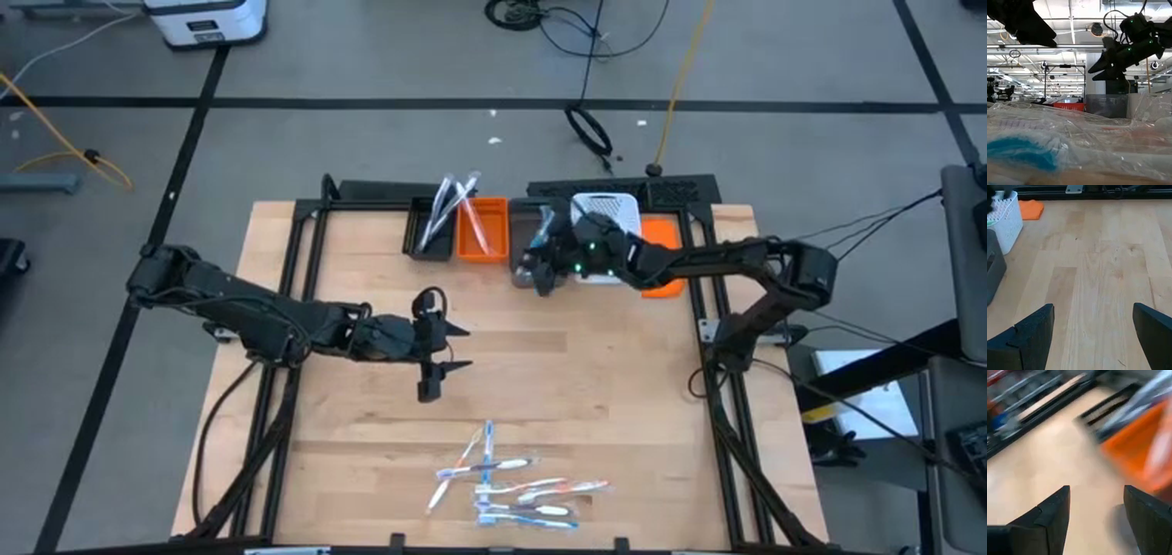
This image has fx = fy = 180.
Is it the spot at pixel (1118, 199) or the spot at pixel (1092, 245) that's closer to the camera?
The spot at pixel (1092, 245)

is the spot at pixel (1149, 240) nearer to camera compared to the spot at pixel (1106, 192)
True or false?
True

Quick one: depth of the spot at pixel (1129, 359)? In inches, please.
9.7 inches

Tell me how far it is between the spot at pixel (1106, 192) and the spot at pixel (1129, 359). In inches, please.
18.2 inches

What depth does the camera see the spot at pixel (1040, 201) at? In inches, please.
22.0 inches

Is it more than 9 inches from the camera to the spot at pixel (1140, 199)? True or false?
True

